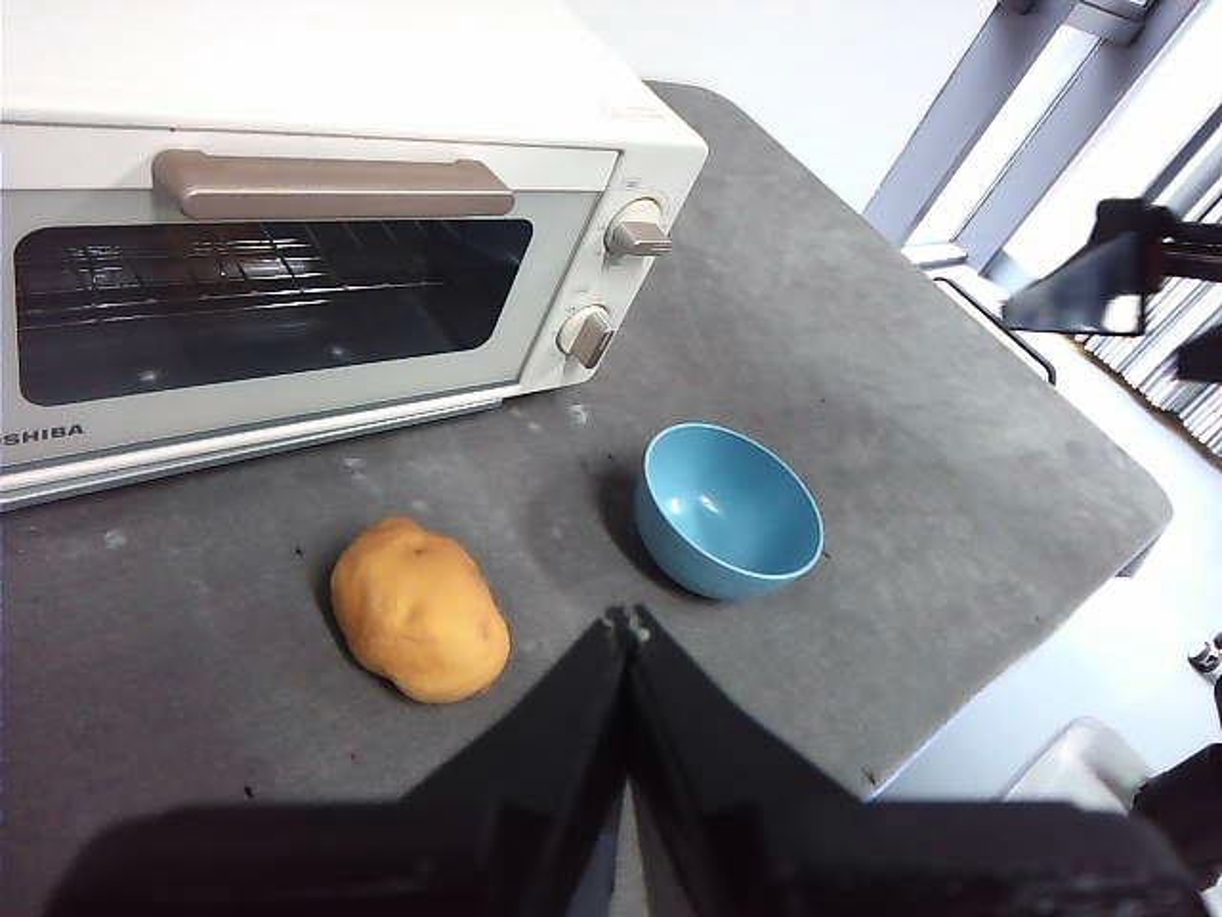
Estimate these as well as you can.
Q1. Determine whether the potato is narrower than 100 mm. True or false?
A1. true

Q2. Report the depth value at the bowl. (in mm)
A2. Depth: 569 mm.

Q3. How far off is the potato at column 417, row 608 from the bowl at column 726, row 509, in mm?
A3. Close to 250 mm.

